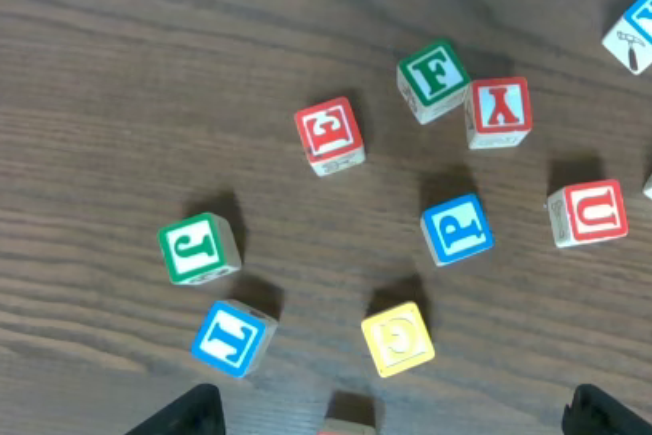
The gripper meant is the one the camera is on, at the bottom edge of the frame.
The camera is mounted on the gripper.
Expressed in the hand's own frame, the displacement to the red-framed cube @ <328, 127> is 3.2 cm left, 0.1 cm up and 20.0 cm forward.
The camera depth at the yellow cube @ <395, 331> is 26.2 cm.
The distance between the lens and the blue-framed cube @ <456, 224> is 26.9 cm.
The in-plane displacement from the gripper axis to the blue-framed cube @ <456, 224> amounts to 3.4 cm right and 4.3 cm down.
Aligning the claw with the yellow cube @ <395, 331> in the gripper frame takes 0.3 cm right and 8.9 cm down.
